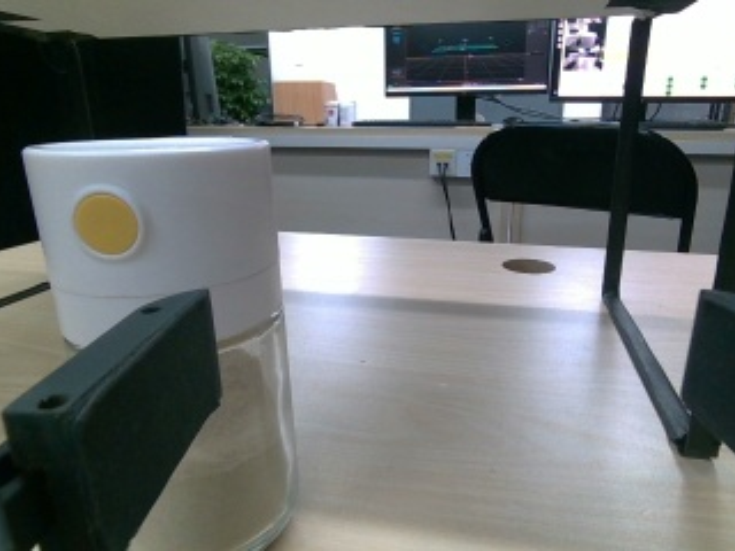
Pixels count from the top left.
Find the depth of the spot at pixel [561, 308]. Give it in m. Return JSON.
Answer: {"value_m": 0.393}
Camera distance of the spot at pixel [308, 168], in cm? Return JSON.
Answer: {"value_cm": 171.7}
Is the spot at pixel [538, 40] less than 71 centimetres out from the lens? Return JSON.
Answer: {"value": false}
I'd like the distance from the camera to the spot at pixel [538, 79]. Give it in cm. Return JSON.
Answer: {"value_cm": 173.8}
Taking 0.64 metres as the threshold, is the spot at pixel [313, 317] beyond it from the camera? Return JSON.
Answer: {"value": false}
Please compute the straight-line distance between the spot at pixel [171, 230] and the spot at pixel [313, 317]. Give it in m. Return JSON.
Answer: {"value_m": 0.263}
